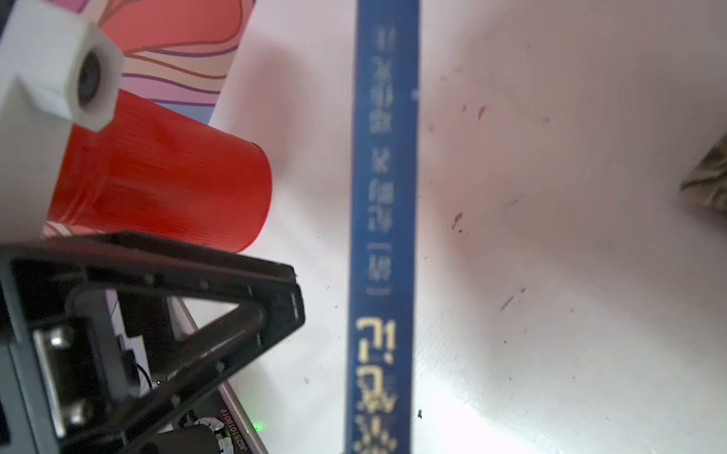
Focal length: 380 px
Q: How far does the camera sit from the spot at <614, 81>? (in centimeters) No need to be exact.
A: Approx. 19 cm.
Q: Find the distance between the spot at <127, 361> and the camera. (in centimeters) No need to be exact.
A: Approx. 12 cm.
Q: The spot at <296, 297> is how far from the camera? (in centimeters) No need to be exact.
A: Approx. 14 cm.
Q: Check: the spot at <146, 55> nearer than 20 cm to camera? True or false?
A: False.
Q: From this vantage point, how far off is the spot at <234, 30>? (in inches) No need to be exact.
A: Approx. 19 in.
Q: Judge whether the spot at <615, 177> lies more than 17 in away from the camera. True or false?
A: False.
